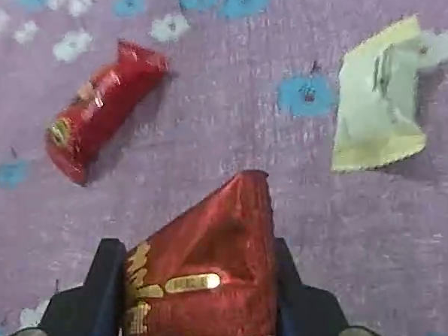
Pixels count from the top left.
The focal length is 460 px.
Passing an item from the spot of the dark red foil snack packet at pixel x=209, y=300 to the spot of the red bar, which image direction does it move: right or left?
left

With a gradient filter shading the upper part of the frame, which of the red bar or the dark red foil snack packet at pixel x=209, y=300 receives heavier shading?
the red bar

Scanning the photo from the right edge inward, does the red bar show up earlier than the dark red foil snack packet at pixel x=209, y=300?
no

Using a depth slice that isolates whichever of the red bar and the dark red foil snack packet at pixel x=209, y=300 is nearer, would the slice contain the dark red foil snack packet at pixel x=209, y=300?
yes

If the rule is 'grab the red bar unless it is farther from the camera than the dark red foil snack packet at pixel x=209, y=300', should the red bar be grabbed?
no

